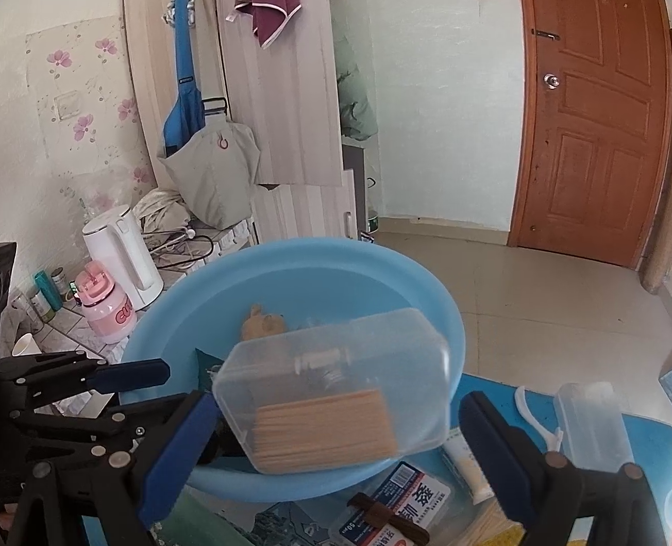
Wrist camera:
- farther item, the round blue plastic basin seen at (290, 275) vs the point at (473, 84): The point at (473, 84)
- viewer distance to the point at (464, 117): 1.221 m
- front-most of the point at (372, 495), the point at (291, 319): The point at (372, 495)
